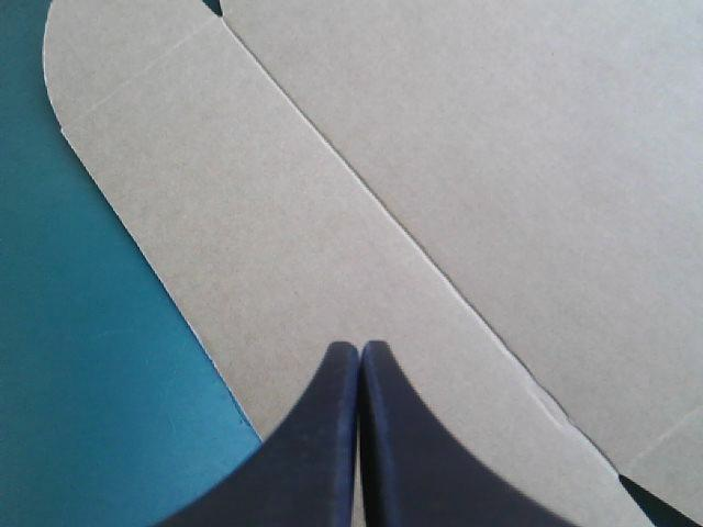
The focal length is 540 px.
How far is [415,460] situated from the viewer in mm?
74

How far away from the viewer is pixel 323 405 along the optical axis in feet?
0.29

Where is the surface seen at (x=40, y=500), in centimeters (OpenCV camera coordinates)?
(-11.4, 9.6, 20.1)

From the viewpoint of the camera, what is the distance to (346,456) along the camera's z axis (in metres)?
0.08

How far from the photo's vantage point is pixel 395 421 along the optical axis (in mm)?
85

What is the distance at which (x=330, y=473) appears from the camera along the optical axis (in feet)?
0.23

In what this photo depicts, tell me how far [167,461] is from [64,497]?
0.04 m

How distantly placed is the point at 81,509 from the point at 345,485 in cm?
17.8

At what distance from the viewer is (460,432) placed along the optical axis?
0.21 metres

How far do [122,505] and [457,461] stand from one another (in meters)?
0.17

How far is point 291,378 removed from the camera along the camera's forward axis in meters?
0.22

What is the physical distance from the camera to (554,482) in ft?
0.68

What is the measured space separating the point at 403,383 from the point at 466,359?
13.6 cm

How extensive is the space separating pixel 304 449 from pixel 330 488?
0.01 metres

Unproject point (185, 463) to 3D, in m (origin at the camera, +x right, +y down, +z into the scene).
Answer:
(-0.063, 0.086, 0.209)

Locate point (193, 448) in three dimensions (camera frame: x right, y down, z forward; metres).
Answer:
(-0.061, 0.081, 0.211)

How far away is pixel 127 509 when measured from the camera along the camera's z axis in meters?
0.20
